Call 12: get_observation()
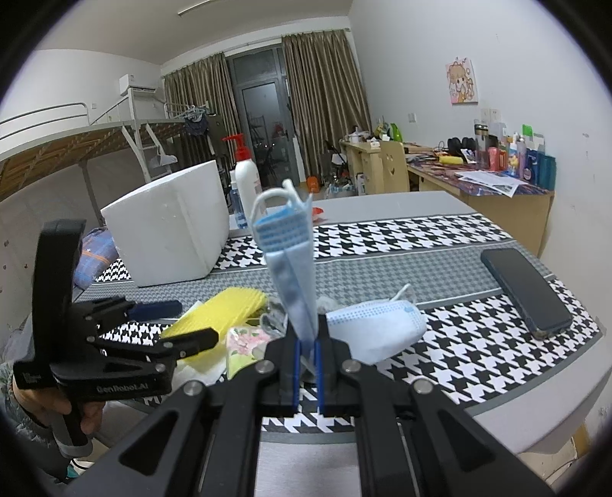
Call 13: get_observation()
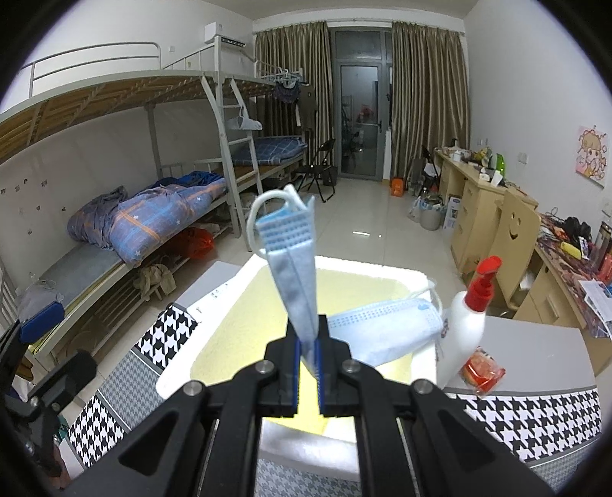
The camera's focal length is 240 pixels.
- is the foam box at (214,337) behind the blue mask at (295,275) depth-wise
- Yes.
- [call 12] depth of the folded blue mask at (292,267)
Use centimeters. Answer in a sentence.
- The folded blue mask at (292,267) appears at a camera distance of 9 cm.
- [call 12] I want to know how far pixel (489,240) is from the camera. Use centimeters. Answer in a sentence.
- The distance from the camera to pixel (489,240) is 31 cm.
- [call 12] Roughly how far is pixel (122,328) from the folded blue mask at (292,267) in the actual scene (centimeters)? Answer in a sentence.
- A straight line from pixel (122,328) to the folded blue mask at (292,267) would be 33 cm long.
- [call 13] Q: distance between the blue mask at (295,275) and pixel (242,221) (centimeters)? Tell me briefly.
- Straight-line distance, the blue mask at (295,275) to pixel (242,221): 179 cm.
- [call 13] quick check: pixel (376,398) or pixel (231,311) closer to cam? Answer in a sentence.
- Comparing how far pixel (376,398) and pixel (231,311) are from the camera, the nearer is pixel (376,398).
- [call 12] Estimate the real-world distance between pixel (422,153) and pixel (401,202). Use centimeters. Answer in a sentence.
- The vector from pixel (422,153) to pixel (401,202) has a length of 92 cm.
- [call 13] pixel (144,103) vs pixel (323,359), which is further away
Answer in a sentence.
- Given pixel (144,103) and pixel (323,359), the farther one from the lens is pixel (144,103).
